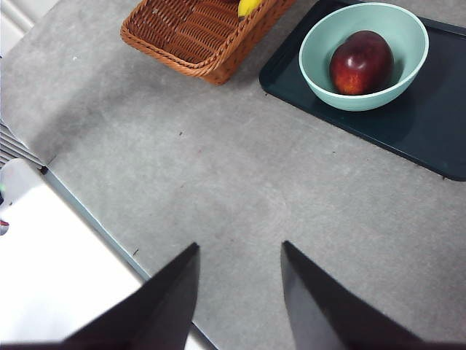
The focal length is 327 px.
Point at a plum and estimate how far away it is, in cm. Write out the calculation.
Location: (362, 61)
Endpoints: (330, 63), (391, 63)
Apparent size = 391 - 330 = 61 px
True size ≈ 5.9 cm
Distance from the camera = focal length × true size / apparent size = 327 × 5.9 / 61 = 31.6 cm
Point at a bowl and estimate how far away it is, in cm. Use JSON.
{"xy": [320, 35], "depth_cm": 36.8}
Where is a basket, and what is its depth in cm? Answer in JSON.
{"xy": [190, 37], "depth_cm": 49.2}
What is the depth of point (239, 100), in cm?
42.4
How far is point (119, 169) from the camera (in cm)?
43.9
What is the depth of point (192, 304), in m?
0.109
